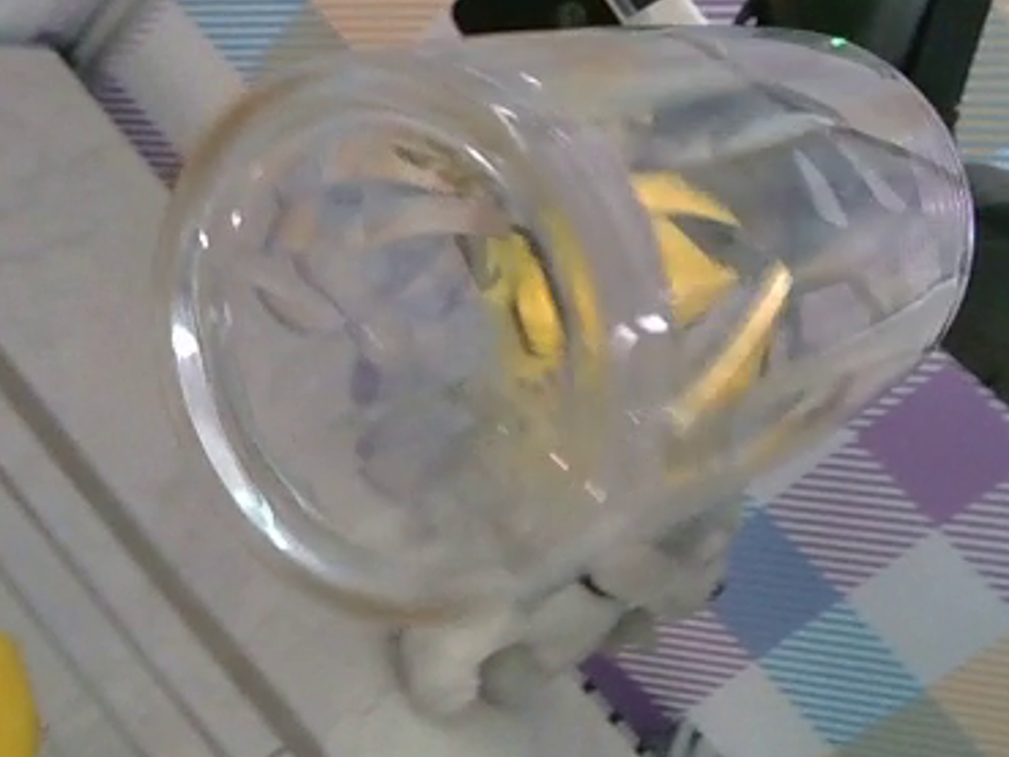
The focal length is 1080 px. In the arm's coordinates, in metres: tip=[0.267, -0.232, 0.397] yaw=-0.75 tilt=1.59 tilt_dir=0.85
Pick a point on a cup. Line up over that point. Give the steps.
Cup: pixel (548, 334)
Spot straight below the gripper: below the picture
Offset right in the picture ≈ -0.017 m
Offset up in the picture ≈ 0.023 m
Picture right, in the arm's axes = (cos(yaw), sin(yaw)) = (cos(-0.75), sin(-0.75)) = (0.732, -0.682)
Picture up, in the arm's axes = (-sin(yaw), cos(yaw)) = (0.682, 0.732)
Move = offset right * picture right + offset up * picture up = -0.017 * (0.732, -0.682) + 0.023 * (0.682, 0.732) = (0.003, 0.028) m
Target = tip + move = (0.267, -0.232) + (0.003, 0.028) = (0.270, -0.204) m
Length of the move = sqrt(0.003^2 + 0.028^2) = 0.028 m
Lined up to begin with (within 0.02 m)? 0.028 >= 0.02, so no
